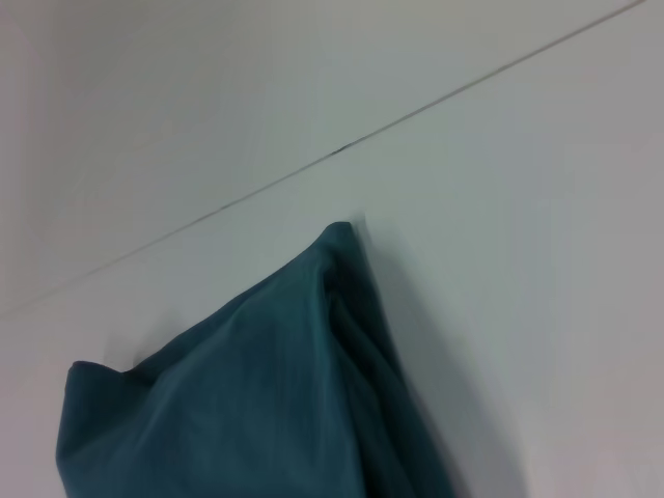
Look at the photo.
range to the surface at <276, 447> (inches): 11.5
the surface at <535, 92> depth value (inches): 12.9
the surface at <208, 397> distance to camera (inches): 12.7
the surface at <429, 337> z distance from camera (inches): 12.6
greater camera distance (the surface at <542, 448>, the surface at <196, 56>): surface at <196, 56>
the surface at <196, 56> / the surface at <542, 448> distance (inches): 17.5
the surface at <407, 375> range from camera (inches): 12.6
